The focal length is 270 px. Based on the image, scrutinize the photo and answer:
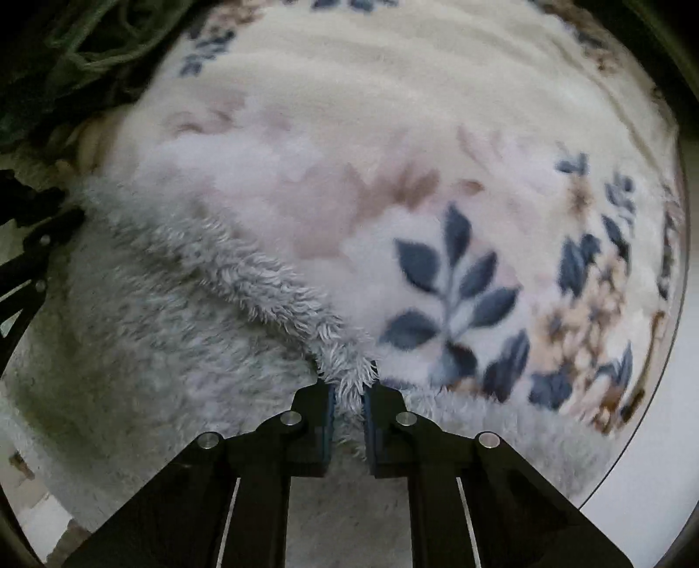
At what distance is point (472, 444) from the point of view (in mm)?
63

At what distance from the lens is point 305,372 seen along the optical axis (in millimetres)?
99

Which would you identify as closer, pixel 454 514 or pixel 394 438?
pixel 454 514

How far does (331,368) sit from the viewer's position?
3.77 inches

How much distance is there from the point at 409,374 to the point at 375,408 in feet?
0.08

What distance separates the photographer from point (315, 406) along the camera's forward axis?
81mm

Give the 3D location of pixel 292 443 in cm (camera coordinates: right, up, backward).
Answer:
(-1.6, -4.2, -6.7)

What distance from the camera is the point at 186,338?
9.5cm

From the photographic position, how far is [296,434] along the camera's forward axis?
0.225ft

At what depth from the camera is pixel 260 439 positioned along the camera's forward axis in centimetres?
6.5

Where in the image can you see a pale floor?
(655, 458)

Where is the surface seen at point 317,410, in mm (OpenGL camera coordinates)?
(-10, -36, -79)

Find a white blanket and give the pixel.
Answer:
[393,109]

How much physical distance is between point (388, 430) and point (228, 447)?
0.155ft

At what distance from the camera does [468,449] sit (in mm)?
62

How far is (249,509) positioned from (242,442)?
0.02 meters

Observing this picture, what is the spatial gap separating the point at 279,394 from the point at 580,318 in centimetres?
15.0
